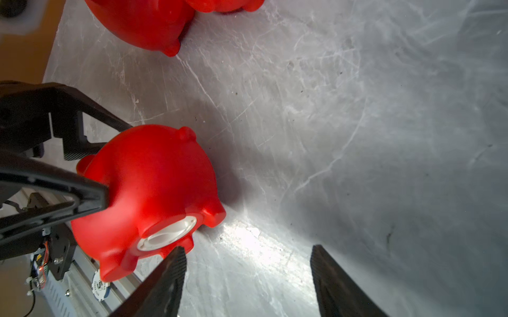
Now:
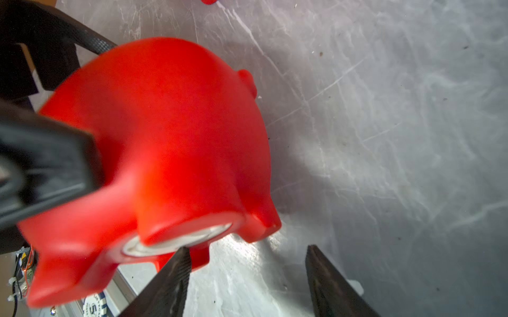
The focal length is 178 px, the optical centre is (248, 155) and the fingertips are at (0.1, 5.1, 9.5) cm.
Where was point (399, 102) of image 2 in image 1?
[274, 122]
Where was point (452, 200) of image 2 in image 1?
[296, 175]
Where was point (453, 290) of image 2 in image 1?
[297, 223]
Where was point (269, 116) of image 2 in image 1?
[209, 133]
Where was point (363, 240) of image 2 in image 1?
[259, 204]
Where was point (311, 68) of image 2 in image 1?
[231, 102]
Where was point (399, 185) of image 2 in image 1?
[274, 170]
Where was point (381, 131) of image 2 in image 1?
[266, 140]
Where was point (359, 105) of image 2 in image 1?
[255, 125]
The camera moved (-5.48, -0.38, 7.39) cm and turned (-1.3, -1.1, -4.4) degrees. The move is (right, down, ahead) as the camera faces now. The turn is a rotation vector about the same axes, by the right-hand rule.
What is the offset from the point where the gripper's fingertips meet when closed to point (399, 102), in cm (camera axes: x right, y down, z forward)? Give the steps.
Match in image 1: (274, 122)
Lens distortion: small
Without the rotation = (274, 122) rotated by (1.3, 1.1, 4.4) degrees = (280, 120)
Shift in x = 280 - 399 = -119 px
Pixels from centre = 280 - 248 = 32 px
Depth = (focal length * move right - pixels from centre * move ahead) / shift = (178 * (-5.48) - 32 * 7.39) / (-119) = (-975.44 - 236.48) / (-119) = -1211.92 / (-119) = 10.2 cm
Right of the camera: about 8.7 cm
Down from the camera: about -2.8 cm
From the fingertips = (right, down, depth) - fingertips = (8.7, -2.8, 10.2) - (0.1, 5.1, 9.5) = (8.6, -7.9, 0.7) cm
Between the fingers? no
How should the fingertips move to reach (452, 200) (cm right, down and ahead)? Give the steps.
Match in image 1: (296, 175)
Lens distortion: small
Without the rotation = (296, 175) rotated by (1.3, 1.1, 4.4) degrees = (298, 175)
Shift in x = 298 - 452 = -154 px
Pixels from centre = 298 - 248 = 50 px
Depth = (focal length * move right - pixels from centre * move ahead) / shift = (178 * (-5.48) - 50 * 7.39) / (-154) = (-975.44 - 369.5) / (-154) = -1344.94 / (-154) = 8.7 cm
Right of the camera = (x - centre x) * depth / focal length = (452 - 248) * 8.7 / 178 = 10.0 cm
Down from the camera = (y - centre y) * depth / focal length = (200 - 155) * 8.7 / 178 = 2.2 cm
From the fingertips = (right, down, depth) - fingertips = (10.0, 2.2, 8.7) - (0.1, 5.1, 9.5) = (9.9, -2.9, -0.8) cm
Between the fingers? no
